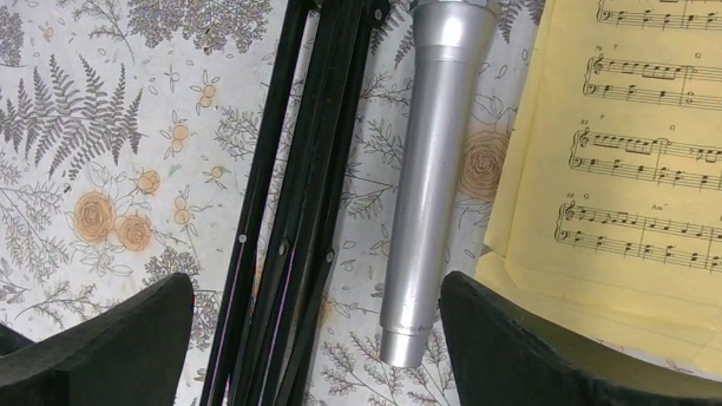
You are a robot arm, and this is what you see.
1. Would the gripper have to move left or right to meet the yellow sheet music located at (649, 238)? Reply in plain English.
In this image, the yellow sheet music located at (649, 238) sits on the gripper's right.
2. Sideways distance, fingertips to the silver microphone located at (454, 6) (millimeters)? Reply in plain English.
Seen from the wrist camera, the silver microphone located at (454, 6) is offset from the fingertips by 71 millimeters to the right.
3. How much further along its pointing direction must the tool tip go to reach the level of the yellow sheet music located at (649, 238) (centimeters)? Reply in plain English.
Along the gripper's pointing direction, the yellow sheet music located at (649, 238) lies ahead of the fingertips by 8.3 centimeters.
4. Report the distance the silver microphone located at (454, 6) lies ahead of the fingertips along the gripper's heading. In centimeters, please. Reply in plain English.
The forward distance from the fingertips along the gripper's axis to the silver microphone located at (454, 6) is 17.3 centimeters.
